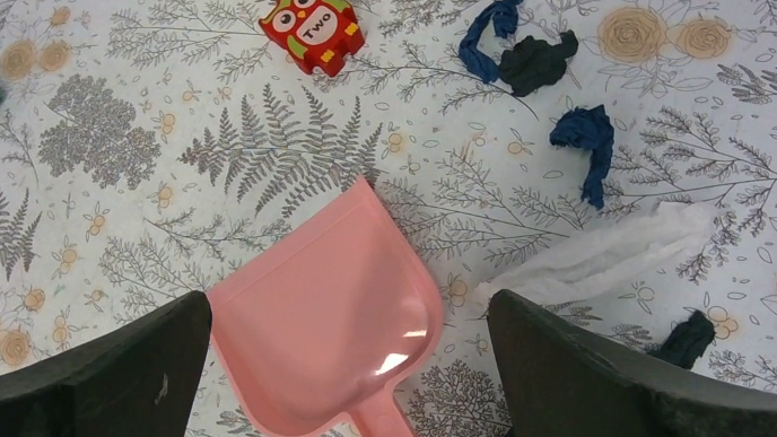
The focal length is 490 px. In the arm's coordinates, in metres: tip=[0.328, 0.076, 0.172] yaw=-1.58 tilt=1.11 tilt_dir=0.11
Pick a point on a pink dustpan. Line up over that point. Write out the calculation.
Pink dustpan: at (328, 308)
Where the gripper would land: (416, 326)
Error right in the picture ≈ -0.057 m
Error up in the picture ≈ 0.012 m
Picture right, in the arm's axes = (cos(yaw), sin(yaw)) = (cos(-1.58), sin(-1.58)) = (-0.009, -1.000)
Picture up, in the arm's axes = (-sin(yaw), cos(yaw)) = (1.000, -0.009)
Move = error right × picture right + error up × picture up = -0.057 × (-0.009, -1.000) + 0.012 × (1.000, -0.009) = (0.013, 0.057) m
Target = tip + move = (0.328, 0.076) + (0.013, 0.057) = (0.341, 0.133) m
Distance to move = √(0.013² + 0.057²) = 0.058 m
Lined up before moving (within 0.02 m)? 0.058 ≥ 0.02, so no
